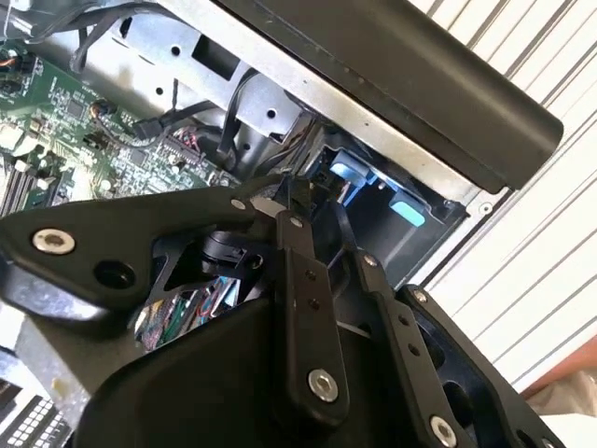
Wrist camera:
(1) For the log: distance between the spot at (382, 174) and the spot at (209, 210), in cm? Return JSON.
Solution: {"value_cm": 9}
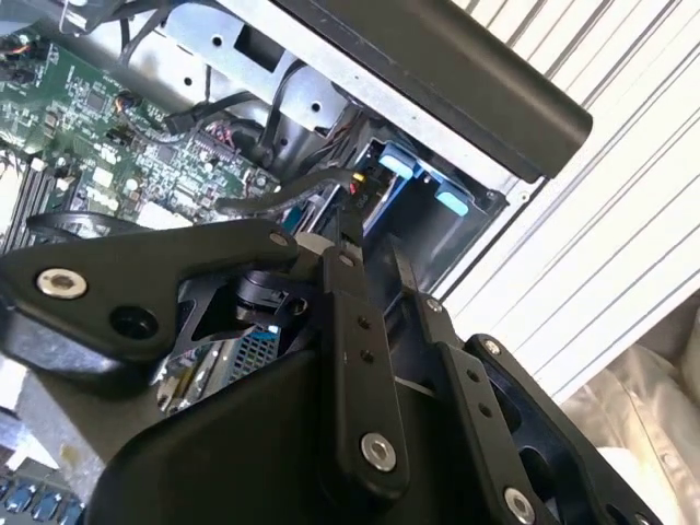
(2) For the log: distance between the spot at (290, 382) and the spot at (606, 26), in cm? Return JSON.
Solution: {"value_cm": 35}
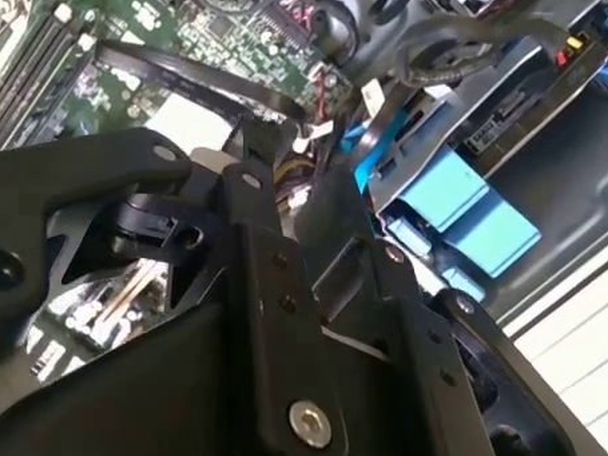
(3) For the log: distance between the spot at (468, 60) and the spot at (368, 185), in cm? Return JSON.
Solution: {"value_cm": 7}
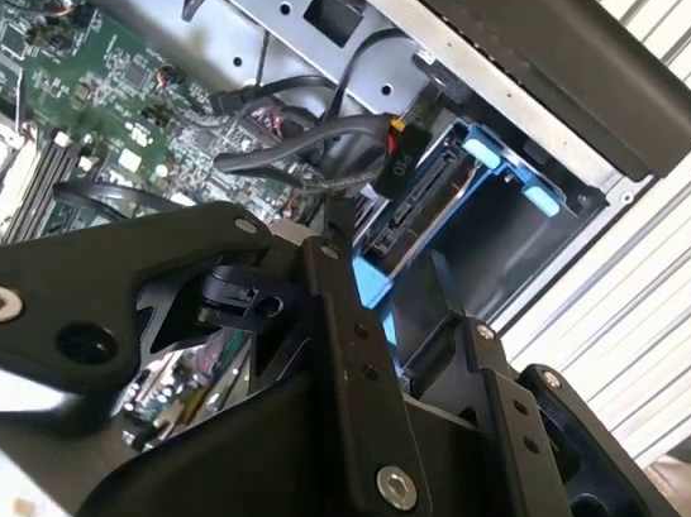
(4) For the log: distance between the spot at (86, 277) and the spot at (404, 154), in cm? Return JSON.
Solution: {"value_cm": 10}
